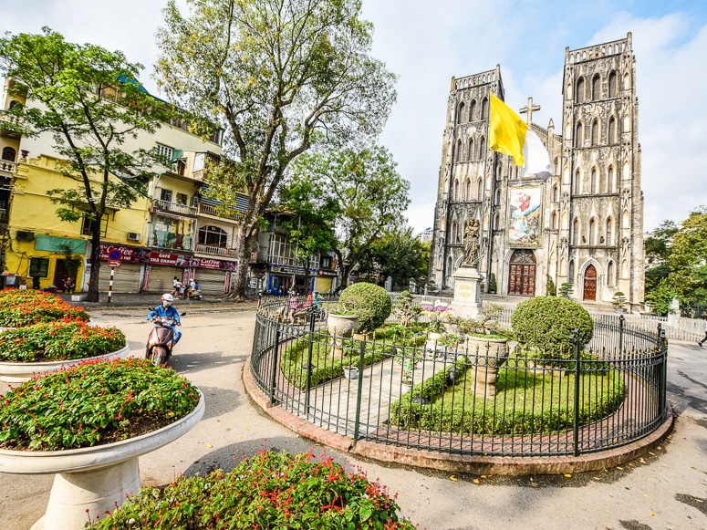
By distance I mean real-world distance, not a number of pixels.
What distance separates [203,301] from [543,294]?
99.3 ft

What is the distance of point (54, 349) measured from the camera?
4.01m

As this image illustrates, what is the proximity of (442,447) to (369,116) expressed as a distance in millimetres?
20864

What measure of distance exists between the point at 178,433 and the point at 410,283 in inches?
1517

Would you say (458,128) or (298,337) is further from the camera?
(458,128)

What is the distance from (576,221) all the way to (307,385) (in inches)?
1415

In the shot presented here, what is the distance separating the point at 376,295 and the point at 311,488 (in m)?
9.80

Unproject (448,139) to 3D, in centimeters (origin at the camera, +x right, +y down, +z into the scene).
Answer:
(1100, -1459, 3864)

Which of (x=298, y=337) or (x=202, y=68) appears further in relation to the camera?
(x=202, y=68)

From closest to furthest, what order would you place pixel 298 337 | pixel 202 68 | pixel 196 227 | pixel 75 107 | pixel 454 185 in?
pixel 298 337
pixel 75 107
pixel 202 68
pixel 196 227
pixel 454 185

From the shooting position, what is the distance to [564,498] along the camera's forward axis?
378cm

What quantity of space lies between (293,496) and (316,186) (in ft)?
93.5

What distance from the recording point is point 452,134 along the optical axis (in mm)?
38392

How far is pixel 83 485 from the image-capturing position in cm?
258

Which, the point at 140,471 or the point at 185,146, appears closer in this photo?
the point at 140,471

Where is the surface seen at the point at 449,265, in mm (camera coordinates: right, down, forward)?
(10729, 5, 37327)

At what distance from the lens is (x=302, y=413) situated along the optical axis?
5374 millimetres

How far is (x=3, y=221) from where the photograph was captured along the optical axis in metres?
20.5

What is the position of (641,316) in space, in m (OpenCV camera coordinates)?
(19.57, 3.47, 22.64)

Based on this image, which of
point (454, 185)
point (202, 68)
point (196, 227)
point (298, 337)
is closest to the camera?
point (298, 337)

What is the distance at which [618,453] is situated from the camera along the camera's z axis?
4630mm

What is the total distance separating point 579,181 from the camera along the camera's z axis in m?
32.9

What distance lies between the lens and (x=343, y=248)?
33749 millimetres
